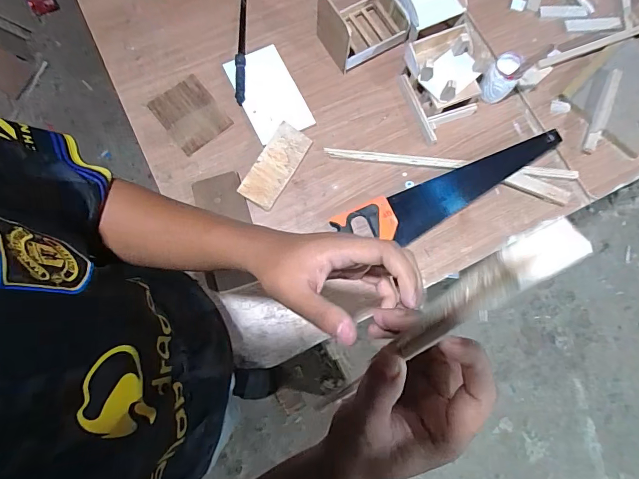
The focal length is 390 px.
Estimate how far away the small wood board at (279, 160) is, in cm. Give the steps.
Endpoints: (299, 131), (251, 202)
Real size ≈ 17.4 cm
Size in pixels = √((299 - 251)² + (202 - 131)²) = 86 px
Depth = focal length × real size / size in pixels = 390 × 17.4 / 86 = 78.9 cm
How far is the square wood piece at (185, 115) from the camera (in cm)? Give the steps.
Endpoints: (170, 89), (210, 141)
Real size ≈ 13.9 cm
Size in pixels = √((210 - 170)² + (141 - 89)²) = 66 px
Depth = focal length × real size / size in pixels = 390 × 13.9 / 66 = 82.1 cm
